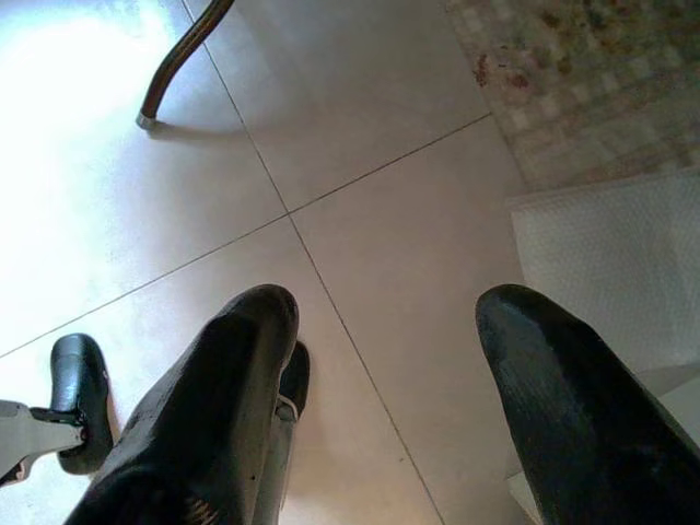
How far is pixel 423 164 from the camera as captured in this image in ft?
2.212

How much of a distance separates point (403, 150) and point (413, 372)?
338mm

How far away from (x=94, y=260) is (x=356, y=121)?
44.5 cm

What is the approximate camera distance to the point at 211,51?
666 mm

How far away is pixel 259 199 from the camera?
2.169 ft

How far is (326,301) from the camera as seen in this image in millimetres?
658

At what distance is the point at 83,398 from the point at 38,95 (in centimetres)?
46.0

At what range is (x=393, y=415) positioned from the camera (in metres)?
0.656

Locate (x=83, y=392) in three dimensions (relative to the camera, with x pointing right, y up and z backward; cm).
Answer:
(-37.1, -18.6, -61.1)

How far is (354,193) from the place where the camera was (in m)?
0.667

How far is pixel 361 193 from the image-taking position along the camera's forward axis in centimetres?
66.7

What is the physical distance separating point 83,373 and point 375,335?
1.377 feet

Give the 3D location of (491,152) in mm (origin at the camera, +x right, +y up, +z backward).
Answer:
(222, 166, -682)

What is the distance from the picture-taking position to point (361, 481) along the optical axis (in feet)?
2.144

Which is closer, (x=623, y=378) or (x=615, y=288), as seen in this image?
(x=623, y=378)

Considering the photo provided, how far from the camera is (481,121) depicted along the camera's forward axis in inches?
26.97

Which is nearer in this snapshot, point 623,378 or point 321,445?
point 623,378

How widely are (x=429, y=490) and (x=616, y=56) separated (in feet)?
2.456

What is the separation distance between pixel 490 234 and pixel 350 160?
0.796 ft

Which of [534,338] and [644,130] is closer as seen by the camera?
[534,338]

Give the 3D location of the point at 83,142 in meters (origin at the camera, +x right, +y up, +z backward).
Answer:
(-0.402, 0.177, -0.662)
